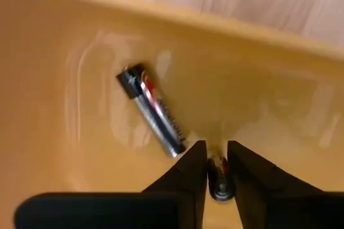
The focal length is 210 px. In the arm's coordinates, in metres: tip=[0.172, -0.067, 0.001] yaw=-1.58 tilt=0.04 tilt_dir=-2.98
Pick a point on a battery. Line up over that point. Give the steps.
Battery: pixel (219, 179)
Where the gripper would land: (217, 151)
Error right in the image ≈ -0.001 m
Error up in the image ≈ 0.000 m
Image right, in the arm's axes = (cos(yaw), sin(yaw)) = (cos(-1.58), sin(-1.58)) = (-0.009, -1.000)
Image up, in the arm's axes = (-sin(yaw), cos(yaw)) = (1.000, -0.009)
Move = error right * image right + error up * image up = -0.001 * (-0.009, -1.000) + 0.000 * (1.000, -0.009) = (0.000, 0.001) m
Goal = tip + move = (0.172, -0.067) + (0.000, 0.001) = (0.172, -0.066) m
Distance to move = sqrt(0.000^2 + 0.001^2) = 0.001 m
Lined up to begin with (within 0.02 m)? 0.001 < 0.02, so yes
